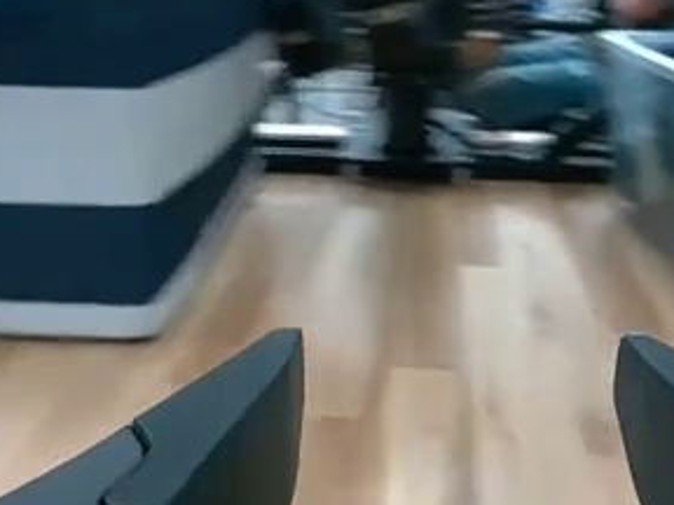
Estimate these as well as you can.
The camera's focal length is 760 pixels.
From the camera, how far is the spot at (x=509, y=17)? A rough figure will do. Roughly 22 in.
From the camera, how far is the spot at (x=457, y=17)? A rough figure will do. Roughly 22 in.
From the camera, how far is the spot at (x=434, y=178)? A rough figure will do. Roughly 32 in.
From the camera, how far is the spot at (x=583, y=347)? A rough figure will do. Roughly 19 in.
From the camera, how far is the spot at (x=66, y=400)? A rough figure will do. Roughly 18 in.
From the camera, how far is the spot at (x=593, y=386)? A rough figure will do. Roughly 17 in.
